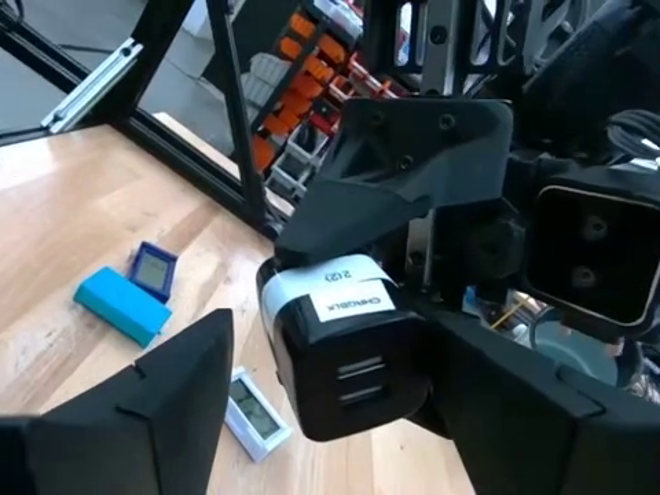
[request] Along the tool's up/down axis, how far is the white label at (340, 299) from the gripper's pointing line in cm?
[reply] Up: 1.1cm
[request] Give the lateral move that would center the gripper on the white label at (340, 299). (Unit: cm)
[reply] Right: 0.2cm
